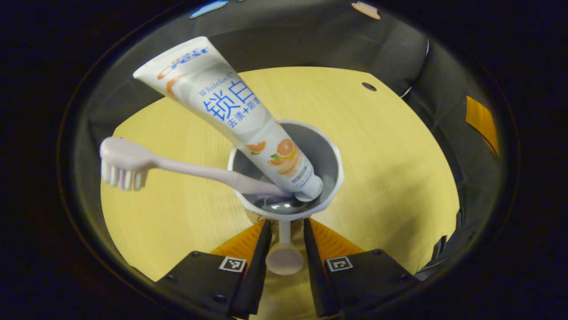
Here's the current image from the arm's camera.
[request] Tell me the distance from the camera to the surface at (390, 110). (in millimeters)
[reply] 292 millimetres
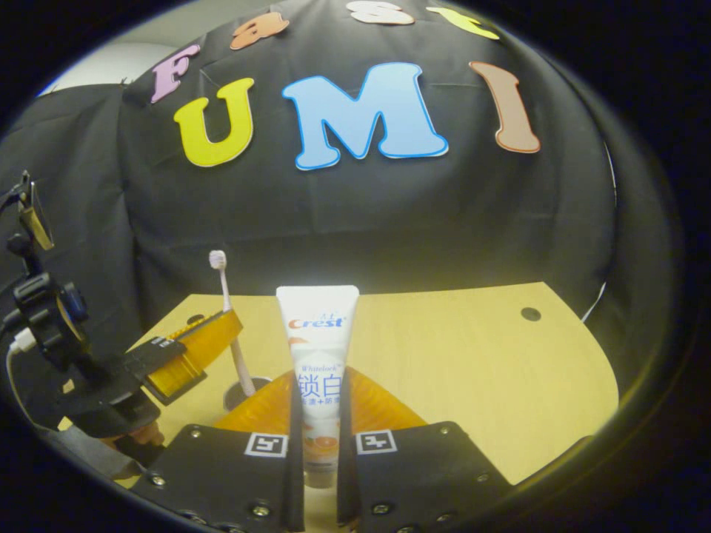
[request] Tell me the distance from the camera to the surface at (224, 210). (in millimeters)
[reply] 594 millimetres
